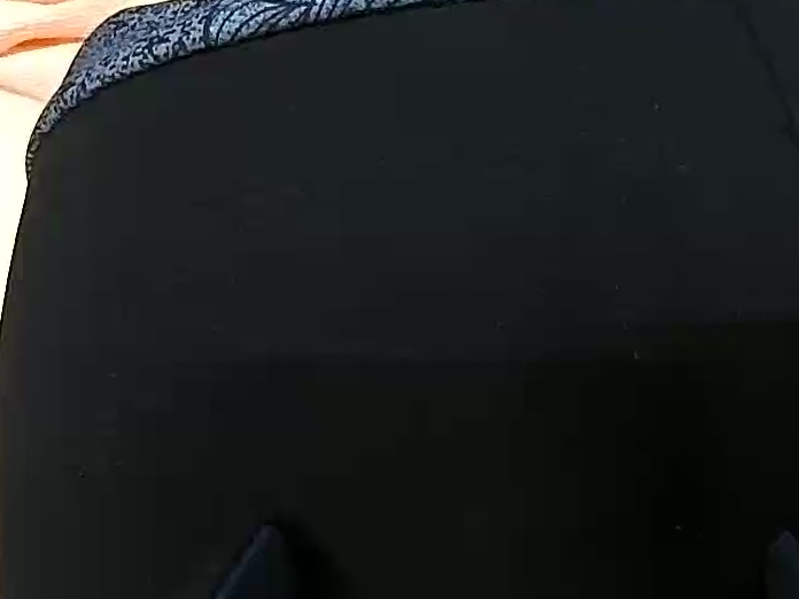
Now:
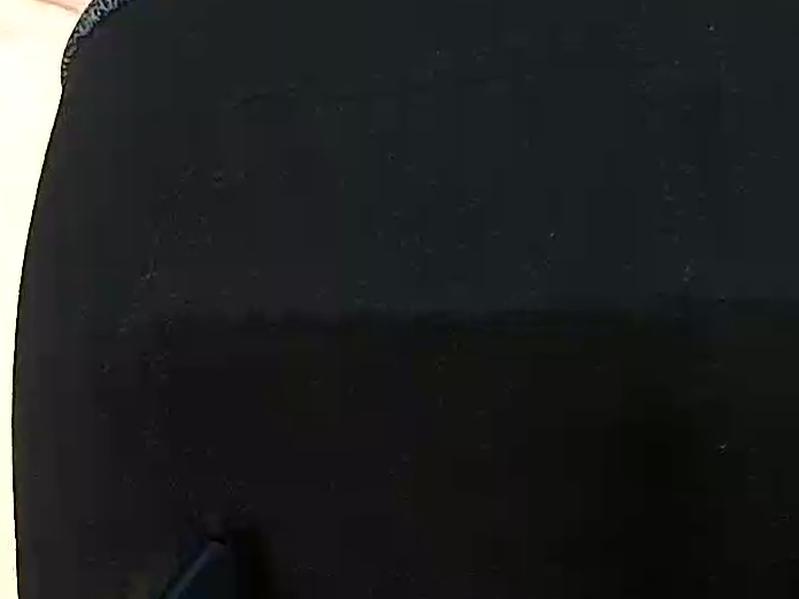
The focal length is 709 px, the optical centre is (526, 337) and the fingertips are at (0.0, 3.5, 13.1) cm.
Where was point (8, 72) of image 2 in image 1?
out of view
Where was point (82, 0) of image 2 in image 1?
[44, 92]
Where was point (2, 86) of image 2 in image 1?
out of view
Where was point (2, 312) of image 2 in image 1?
out of view
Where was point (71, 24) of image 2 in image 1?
[33, 119]
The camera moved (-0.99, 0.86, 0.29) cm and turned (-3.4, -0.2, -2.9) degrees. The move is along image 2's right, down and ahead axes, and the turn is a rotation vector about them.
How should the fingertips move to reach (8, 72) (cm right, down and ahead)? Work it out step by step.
Match in image 1: out of view, so can't triangulate
Estimated depth ≈ 17.2 cm
Right of the camera ≈ -16.7 cm
Down from the camera ≈ -8.6 cm
From the fingertips = (right, down, depth) - fingertips = (-16.7, -8.6, 17.2) - (0.0, 3.5, 13.1) = (-16.7, -12.1, 4.1) cm
Between the fingers? no
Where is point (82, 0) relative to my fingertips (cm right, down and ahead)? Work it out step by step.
Match in image 1: (44, 92)
Lens distortion: too large to triangulate
Estimated depth ≈ 18.2 cm
Right of the camera ≈ -14.8 cm
Down from the camera ≈ -11.2 cm
From the fingertips = (right, down, depth) - fingertips = (-14.8, -11.2, 18.2) - (0.0, 3.5, 13.1) = (-14.8, -14.7, 5.1) cm
Between the fingers? no
